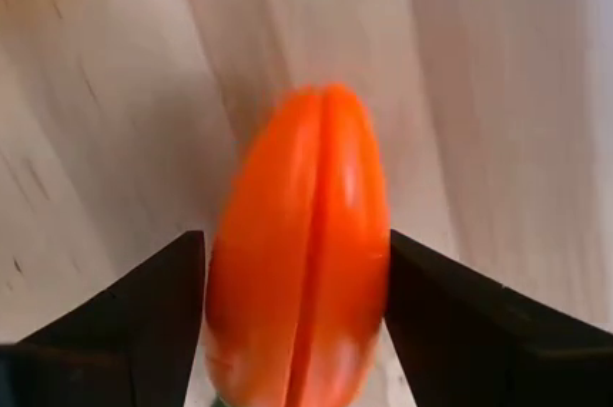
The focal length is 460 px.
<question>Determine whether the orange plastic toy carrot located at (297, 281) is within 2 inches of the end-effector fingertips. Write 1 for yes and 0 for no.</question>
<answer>1</answer>
